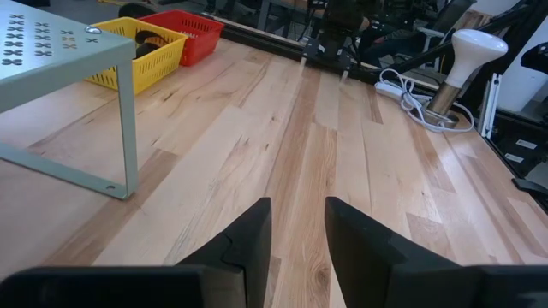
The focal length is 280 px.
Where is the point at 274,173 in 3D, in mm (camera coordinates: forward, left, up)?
(327, 2, -20)

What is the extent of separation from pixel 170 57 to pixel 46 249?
0.32 m

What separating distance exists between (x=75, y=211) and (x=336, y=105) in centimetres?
44.0

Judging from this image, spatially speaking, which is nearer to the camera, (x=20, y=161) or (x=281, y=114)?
(x=20, y=161)

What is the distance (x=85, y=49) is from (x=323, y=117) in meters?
0.37

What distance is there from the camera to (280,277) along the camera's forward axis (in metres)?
0.23

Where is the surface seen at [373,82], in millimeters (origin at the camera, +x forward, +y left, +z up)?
(685, -240, 184)

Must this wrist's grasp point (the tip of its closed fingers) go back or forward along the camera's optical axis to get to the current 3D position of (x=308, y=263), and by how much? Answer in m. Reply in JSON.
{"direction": "forward", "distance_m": 0.133}

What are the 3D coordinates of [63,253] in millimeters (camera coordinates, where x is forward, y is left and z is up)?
(199, 155, -70)

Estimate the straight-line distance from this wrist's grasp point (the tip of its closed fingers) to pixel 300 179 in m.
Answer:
0.22

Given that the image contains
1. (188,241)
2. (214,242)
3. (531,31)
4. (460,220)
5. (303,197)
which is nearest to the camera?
(214,242)

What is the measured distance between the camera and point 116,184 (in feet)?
0.84

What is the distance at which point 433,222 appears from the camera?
0.33m

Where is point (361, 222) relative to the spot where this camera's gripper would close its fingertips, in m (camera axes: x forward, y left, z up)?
(-0.028, -0.015, 0.000)

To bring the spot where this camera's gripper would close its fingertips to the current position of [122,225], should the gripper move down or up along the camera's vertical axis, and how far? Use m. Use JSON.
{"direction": "down", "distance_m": 0.038}

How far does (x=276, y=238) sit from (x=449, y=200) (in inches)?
10.17

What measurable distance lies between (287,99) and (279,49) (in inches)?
10.05

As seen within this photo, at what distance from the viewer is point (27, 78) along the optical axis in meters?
0.12

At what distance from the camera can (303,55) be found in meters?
0.68

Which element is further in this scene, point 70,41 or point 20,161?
point 20,161

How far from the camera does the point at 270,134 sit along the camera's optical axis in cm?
39.4

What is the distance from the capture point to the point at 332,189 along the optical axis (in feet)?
1.08

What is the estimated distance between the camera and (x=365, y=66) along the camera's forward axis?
705mm

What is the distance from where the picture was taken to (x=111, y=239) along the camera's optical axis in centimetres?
21.6

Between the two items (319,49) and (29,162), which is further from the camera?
(319,49)

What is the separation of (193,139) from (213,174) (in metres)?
0.07

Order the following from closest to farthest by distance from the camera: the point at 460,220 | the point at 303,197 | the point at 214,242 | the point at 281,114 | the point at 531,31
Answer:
the point at 214,242, the point at 303,197, the point at 460,220, the point at 281,114, the point at 531,31
